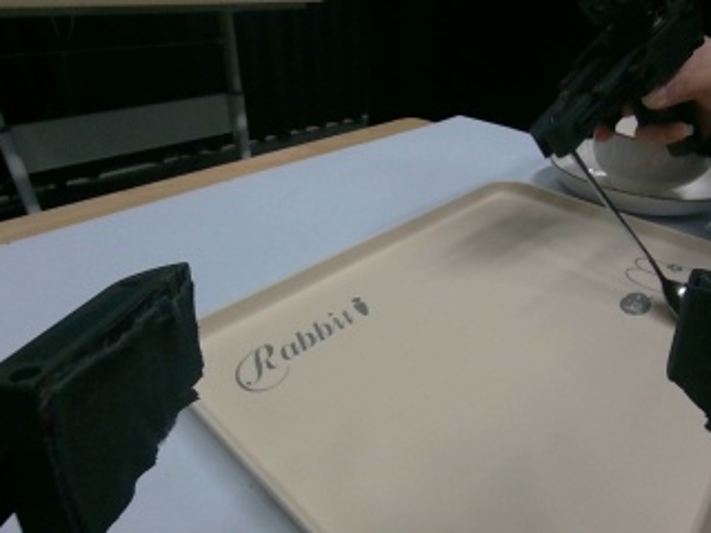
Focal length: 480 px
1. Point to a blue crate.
Not in this picture
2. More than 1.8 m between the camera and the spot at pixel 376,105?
Yes
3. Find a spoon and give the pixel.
629,227
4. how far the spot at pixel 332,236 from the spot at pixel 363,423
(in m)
0.203
